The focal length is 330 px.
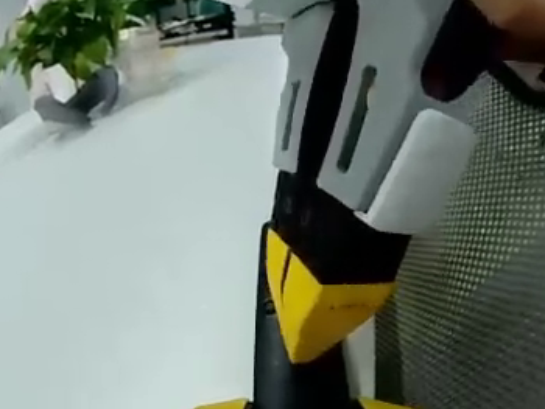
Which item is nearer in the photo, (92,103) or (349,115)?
(349,115)

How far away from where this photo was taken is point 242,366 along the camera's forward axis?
0.450 ft

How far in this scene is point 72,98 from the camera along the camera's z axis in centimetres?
53.0

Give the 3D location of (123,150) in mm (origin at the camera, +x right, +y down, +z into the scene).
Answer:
(-182, -69, 370)

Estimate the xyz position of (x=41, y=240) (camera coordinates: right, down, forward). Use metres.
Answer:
(-0.208, 0.025, 0.239)

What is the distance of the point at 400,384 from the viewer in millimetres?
118

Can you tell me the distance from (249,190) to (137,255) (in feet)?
0.33

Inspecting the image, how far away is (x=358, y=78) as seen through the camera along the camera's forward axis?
0.07 m

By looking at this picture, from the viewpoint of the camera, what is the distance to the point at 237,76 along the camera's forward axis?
0.61 meters

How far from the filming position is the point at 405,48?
5.5cm

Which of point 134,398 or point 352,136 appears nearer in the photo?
point 352,136

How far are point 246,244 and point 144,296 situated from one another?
0.235 ft

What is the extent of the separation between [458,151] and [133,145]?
0.39 metres

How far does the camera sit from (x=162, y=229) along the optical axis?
0.23m

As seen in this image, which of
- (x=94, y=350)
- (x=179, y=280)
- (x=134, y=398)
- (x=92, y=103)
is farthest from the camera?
(x=92, y=103)

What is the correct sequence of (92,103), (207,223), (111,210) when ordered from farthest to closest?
(92,103) > (111,210) > (207,223)

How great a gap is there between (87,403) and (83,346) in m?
0.04

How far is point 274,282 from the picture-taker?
0.377ft

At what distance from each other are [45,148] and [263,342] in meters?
0.53

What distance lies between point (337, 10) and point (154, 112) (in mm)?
458

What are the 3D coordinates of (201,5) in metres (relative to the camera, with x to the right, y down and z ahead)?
(-0.393, -1.042, 1.464)

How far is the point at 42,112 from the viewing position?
17.18 inches

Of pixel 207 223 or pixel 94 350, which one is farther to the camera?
pixel 207 223
